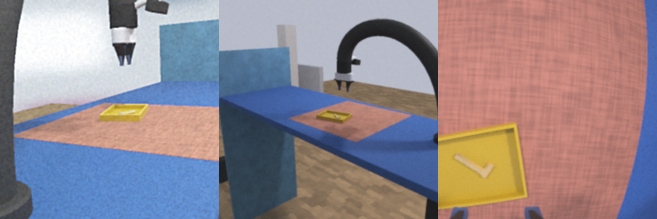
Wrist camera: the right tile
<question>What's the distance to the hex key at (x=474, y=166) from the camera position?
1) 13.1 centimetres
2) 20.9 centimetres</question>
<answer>2</answer>
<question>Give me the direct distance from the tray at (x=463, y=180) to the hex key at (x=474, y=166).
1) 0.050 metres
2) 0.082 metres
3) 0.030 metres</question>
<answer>3</answer>
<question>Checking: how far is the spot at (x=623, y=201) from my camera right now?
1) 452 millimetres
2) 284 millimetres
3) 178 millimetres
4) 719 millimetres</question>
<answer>2</answer>
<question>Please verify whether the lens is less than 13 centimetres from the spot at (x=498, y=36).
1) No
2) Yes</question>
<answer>1</answer>
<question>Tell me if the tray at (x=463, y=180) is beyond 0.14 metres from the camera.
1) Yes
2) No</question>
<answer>1</answer>
